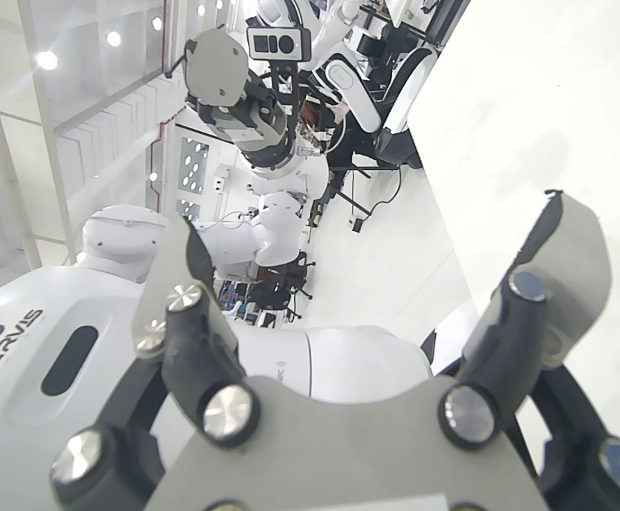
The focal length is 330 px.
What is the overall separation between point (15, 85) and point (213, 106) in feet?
14.64

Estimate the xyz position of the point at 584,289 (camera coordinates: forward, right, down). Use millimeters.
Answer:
(67, 66, 8)

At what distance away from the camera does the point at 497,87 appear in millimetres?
326

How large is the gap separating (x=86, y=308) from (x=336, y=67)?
172.3 centimetres

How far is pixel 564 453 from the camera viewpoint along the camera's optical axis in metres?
0.07

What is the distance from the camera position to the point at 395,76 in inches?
69.68

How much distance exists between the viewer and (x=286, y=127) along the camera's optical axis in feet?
1.06

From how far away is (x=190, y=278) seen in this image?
0.10 metres

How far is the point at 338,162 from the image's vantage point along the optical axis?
2353 mm

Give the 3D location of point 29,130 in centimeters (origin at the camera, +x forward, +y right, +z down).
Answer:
(365.1, -295.3, -138.8)

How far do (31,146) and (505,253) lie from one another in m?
4.88

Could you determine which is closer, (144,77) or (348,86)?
(348,86)

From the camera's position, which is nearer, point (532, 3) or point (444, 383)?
point (444, 383)

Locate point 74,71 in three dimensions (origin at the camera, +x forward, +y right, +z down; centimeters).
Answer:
(393.3, -282.3, -227.5)

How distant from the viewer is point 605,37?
0.20 m

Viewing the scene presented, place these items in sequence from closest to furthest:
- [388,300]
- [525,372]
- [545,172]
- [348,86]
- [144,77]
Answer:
[525,372], [545,172], [348,86], [388,300], [144,77]

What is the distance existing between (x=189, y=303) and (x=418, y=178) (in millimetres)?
2173

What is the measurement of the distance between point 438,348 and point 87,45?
5.20m

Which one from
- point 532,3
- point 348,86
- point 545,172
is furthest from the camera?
point 348,86

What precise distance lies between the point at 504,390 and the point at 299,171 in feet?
1.21

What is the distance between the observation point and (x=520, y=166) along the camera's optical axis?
0.890ft

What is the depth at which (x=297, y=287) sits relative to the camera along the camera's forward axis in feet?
14.67
